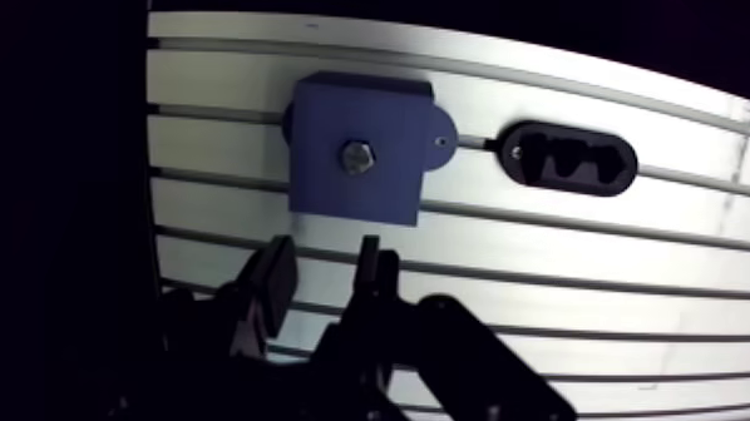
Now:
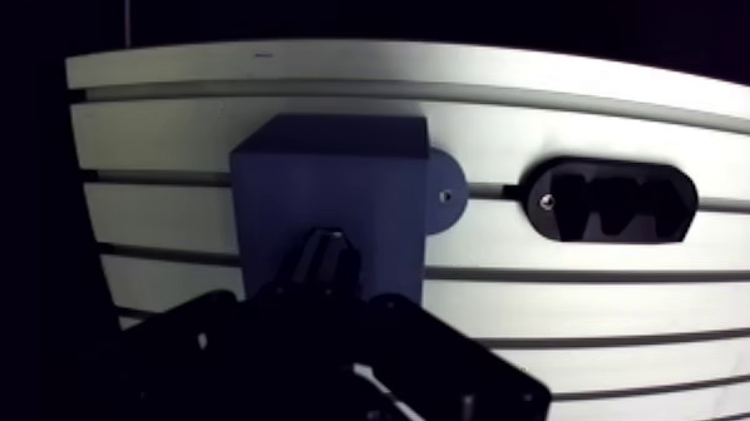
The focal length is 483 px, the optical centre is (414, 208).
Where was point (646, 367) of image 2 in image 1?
[597, 311]
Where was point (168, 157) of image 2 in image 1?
[226, 97]
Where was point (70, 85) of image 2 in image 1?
[149, 34]
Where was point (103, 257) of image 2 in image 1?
[153, 180]
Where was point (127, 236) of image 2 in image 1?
[178, 161]
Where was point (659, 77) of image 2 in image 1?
[609, 66]
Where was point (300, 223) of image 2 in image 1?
[338, 138]
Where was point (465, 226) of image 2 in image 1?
[453, 168]
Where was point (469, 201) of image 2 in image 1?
[458, 148]
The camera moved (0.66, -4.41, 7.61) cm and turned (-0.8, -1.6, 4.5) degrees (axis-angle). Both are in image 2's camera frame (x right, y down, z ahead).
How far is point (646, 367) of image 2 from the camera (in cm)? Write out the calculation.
In image 1: (597, 311)
Lens distortion: too large to triangulate
Estimated depth ≈ 29.8 cm
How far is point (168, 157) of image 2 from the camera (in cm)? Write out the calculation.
In image 1: (226, 97)
Lens distortion: too large to triangulate
Estimated depth ≈ 24.2 cm
